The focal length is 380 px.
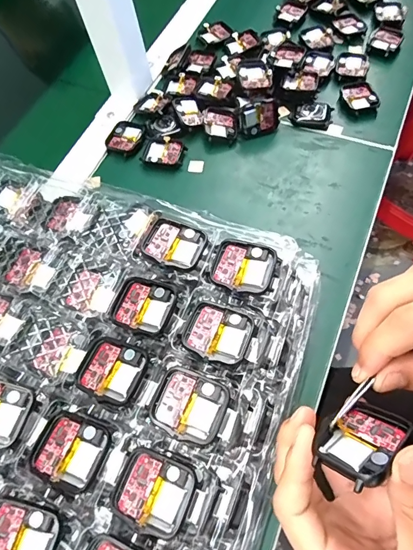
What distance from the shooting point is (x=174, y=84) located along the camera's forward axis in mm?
473

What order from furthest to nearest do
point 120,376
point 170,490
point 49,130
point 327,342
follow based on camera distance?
point 49,130 → point 327,342 → point 120,376 → point 170,490

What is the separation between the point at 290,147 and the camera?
1.377 feet

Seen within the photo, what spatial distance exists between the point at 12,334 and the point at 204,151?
0.270 metres

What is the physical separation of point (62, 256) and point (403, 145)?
0.946 meters

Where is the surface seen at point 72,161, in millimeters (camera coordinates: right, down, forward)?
(-149, -127, 431)

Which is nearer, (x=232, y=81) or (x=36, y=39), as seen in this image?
(x=232, y=81)

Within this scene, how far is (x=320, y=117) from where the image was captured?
419mm

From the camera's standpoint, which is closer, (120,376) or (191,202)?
(120,376)

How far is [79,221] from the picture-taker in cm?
30.4

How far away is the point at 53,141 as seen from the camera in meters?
0.703

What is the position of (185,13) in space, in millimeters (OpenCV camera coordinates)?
(-64, -795, 1167)

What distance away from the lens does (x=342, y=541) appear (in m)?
0.190

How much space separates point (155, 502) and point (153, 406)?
0.168 feet

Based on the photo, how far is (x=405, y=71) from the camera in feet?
1.514

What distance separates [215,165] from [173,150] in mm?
50

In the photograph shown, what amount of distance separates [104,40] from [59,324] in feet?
1.039

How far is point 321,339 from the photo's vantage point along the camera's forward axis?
0.323 meters

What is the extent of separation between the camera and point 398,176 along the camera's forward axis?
1.292 m

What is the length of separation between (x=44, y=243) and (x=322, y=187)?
10.65 inches

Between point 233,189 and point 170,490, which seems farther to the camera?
point 233,189

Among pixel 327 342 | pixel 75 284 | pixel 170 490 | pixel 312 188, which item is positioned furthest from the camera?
pixel 312 188

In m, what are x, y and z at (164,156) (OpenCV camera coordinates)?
(-0.045, -0.129, 0.418)
